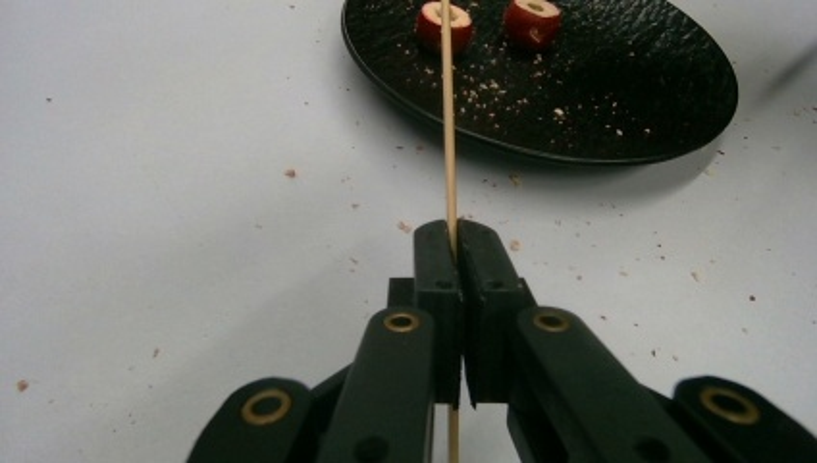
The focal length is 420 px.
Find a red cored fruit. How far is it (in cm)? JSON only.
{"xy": [532, 24], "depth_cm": 22.3}
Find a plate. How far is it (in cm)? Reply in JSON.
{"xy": [619, 99], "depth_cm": 21.3}
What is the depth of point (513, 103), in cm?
20.3
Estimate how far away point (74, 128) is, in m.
0.183
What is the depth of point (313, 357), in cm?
13.2
